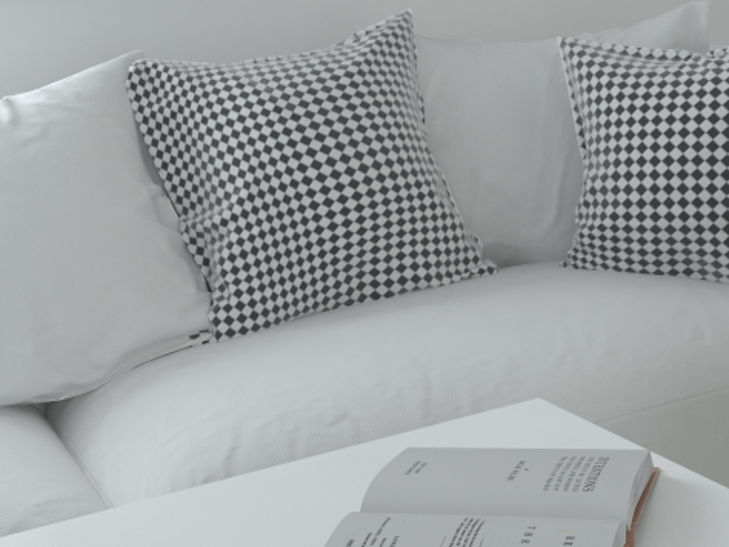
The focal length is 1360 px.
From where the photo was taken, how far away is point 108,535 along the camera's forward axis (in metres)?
1.26

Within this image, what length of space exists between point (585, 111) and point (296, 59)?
19.1 inches

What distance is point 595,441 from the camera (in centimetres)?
135

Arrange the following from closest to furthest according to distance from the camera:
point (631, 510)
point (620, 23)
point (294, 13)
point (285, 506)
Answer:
point (631, 510) → point (285, 506) → point (294, 13) → point (620, 23)

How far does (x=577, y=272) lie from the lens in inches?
87.8

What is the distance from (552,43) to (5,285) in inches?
41.8

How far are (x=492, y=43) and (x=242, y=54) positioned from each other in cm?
52

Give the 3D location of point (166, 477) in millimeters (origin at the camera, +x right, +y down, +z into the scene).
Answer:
(-245, 252, 1687)

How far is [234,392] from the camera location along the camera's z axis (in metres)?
1.85

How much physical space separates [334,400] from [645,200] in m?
0.65

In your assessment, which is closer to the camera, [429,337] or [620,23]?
[429,337]

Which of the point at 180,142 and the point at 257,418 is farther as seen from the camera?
the point at 180,142

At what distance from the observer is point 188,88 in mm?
2222

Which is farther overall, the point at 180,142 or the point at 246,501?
the point at 180,142

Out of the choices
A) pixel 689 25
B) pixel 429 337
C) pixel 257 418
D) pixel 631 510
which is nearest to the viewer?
pixel 631 510

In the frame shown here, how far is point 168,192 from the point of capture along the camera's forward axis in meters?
2.21

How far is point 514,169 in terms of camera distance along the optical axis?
2.34 metres

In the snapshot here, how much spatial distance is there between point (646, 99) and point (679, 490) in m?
1.05

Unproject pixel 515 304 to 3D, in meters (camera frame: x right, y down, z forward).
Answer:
(0.22, 0.05, 2.06)

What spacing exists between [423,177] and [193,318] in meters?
0.45

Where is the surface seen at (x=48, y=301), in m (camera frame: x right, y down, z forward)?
(-0.47, 0.04, 1.99)

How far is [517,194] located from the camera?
234cm

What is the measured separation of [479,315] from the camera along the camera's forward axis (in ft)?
6.64
